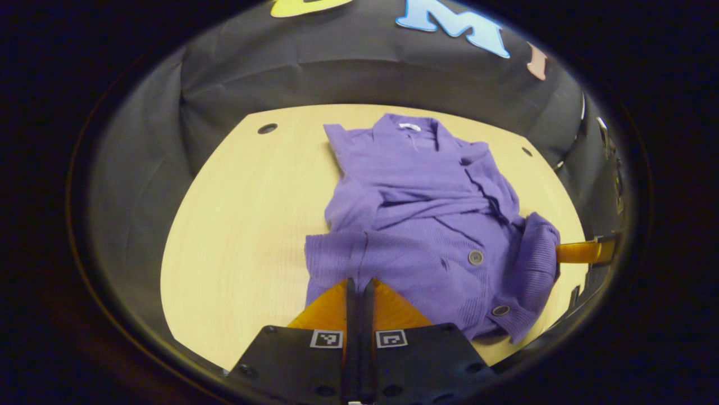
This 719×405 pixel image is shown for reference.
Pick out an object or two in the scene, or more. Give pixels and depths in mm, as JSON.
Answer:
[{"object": "pale wooden desk", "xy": [247, 225], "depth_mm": 238}, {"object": "purple knitted button-front garment", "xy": [427, 225], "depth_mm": 230}]

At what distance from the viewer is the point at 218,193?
275 mm

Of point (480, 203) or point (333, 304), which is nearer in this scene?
point (333, 304)

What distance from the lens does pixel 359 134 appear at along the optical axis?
0.37m

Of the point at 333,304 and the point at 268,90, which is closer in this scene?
the point at 333,304

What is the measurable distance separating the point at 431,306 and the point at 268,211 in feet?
0.87

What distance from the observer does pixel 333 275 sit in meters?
0.16

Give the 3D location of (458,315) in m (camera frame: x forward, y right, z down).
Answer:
(0.138, 0.110, 0.141)

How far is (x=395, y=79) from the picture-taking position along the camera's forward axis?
0.42 metres

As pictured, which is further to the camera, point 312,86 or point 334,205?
point 312,86

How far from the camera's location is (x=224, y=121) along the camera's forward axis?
0.55 m

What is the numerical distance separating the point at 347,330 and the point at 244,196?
0.975ft

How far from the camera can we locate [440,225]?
0.751 ft

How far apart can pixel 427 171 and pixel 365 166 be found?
9.4cm

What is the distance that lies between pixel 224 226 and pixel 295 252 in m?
0.15

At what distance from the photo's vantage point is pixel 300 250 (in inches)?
8.66

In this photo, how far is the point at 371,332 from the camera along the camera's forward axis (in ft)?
0.23

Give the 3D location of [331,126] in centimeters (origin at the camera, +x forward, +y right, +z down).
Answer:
(31.3, -5.6, -17.2)
